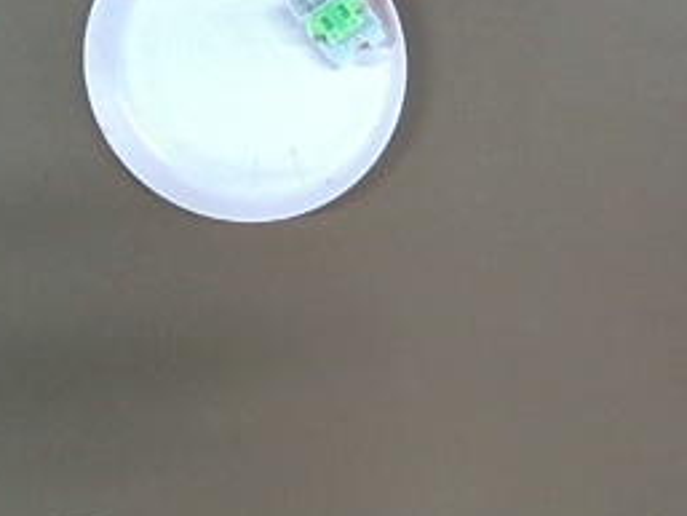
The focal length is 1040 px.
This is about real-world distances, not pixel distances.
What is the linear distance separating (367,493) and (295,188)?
0.206 meters

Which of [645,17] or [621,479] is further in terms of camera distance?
[621,479]

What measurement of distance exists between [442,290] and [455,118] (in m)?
0.108

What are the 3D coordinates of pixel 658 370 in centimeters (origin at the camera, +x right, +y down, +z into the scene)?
(20.2, 7.2, 65.3)

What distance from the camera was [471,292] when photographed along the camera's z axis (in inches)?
25.51

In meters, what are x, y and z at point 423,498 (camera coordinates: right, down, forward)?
(0.054, 0.155, 0.689)

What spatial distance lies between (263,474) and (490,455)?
146mm

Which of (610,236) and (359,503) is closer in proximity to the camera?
(610,236)

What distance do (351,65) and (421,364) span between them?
19.3 centimetres

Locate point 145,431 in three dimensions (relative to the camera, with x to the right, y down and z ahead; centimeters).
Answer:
(-12.2, 10.8, 69.0)

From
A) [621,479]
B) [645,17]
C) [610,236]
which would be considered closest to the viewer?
[645,17]

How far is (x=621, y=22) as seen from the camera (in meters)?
0.595

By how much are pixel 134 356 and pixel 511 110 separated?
280mm

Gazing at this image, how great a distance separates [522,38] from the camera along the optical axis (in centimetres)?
60.2

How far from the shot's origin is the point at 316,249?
2.127 feet

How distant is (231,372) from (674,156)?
0.308m

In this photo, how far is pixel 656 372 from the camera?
0.653 m

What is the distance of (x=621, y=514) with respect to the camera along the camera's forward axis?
0.682m

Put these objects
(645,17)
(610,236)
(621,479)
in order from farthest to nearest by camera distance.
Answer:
1. (621,479)
2. (610,236)
3. (645,17)

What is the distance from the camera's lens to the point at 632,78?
60.3cm

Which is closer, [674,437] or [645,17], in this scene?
[645,17]

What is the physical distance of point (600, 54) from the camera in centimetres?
60.1

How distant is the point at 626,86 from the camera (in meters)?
0.605
